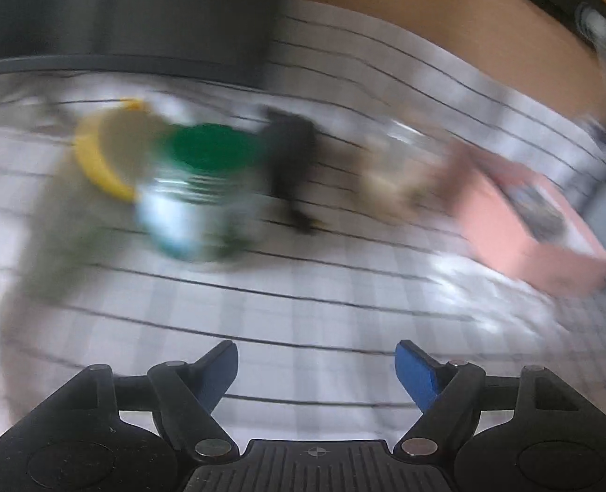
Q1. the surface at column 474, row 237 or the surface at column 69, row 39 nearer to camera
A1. The surface at column 69, row 39.

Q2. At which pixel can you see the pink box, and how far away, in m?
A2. column 516, row 233, 0.284 meters

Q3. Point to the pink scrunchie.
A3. This image doesn't seem to have a pink scrunchie in it.

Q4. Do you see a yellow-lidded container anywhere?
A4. Yes.

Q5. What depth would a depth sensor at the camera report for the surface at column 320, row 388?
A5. Approximately 0.200 meters.

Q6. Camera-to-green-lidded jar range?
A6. Approximately 0.196 meters.

